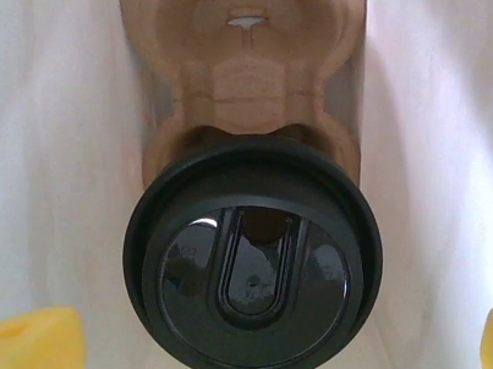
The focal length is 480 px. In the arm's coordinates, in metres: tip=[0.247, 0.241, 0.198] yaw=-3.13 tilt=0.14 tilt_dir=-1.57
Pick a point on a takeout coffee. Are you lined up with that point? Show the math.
Takeout coffee: pixel (251, 269)
Going straight down, the gripper lands at: (282, 209)
Error right in the picture ≈ -0.010 m
Error up in the picture ≈ -0.021 m
Picture right, in the arm's axes = (cos(yaw), sin(yaw)) = (cos(-3.13), sin(-3.13)) = (-1.000, -0.012)
Picture up, in the arm's axes = (-sin(yaw), cos(yaw)) = (0.012, -1.000)
Move = error right * picture right + error up * picture up = -0.010 * (-1.000, -0.012) + (-0.021) * (0.012, -1.000) = (0.010, 0.021) m
Target = tip + move = (0.247, 0.241) + (0.010, 0.021) = (0.257, 0.262) m
Distance to move = sqrt(0.010^2 + 0.021^2) = 0.023 m
Lined up (within 0.02 m)? 0.023 >= 0.02, so no
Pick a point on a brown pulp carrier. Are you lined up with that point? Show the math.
Brown pulp carrier: pixel (240, 6)
Going straight down, the gripper lands at: (282, 209)
Error right in the picture ≈ -0.020 m
Error up in the picture ≈ 0.056 m
Picture right, in the arm's axes = (cos(yaw), sin(yaw)) = (cos(-3.13), sin(-3.13)) = (-1.000, -0.012)
Picture up, in the arm's axes = (-sin(yaw), cos(yaw)) = (0.012, -1.000)
Move = error right * picture right + error up * picture up = -0.020 * (-1.000, -0.012) + 0.056 * (0.012, -1.000) = (0.021, -0.056) m
Target = tip + move = (0.247, 0.241) + (0.021, -0.056) = (0.268, 0.185) m
Distance to move = sqrt(0.021^2 + (-0.056)^2) = 0.060 m
Lined up (within 0.02 m)? 0.060 >= 0.02, so no
